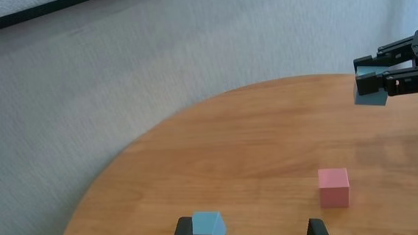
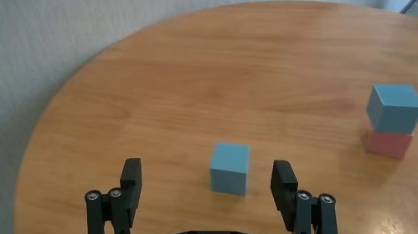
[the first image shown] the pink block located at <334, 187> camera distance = 297 mm
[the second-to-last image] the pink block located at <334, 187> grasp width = 30 mm
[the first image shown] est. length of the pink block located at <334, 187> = 42 mm
